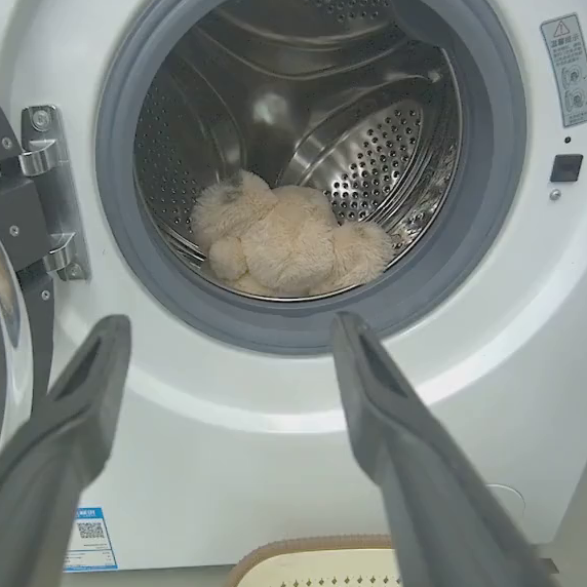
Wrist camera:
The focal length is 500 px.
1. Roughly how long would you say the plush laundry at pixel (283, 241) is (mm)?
211 mm
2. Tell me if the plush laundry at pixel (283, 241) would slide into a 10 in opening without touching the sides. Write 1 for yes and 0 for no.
1
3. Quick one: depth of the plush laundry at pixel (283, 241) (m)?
0.522 m
